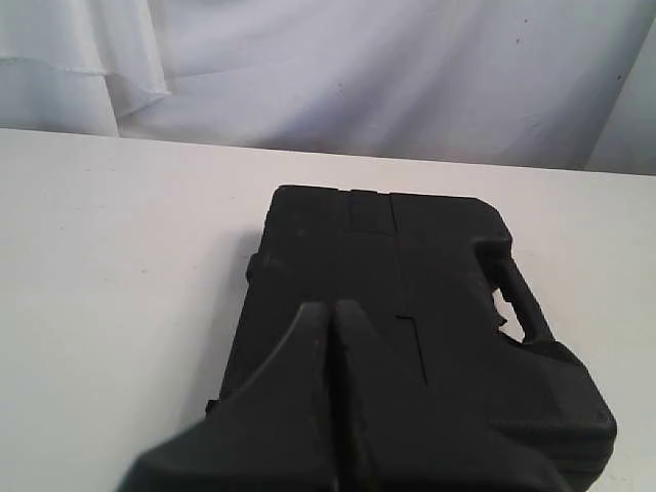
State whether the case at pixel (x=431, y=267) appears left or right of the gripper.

right

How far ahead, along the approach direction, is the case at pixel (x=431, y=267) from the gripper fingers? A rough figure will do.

22 cm

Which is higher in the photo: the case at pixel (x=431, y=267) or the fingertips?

the case at pixel (x=431, y=267)

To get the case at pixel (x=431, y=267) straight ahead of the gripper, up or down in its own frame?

down

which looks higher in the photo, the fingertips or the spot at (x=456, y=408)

the fingertips

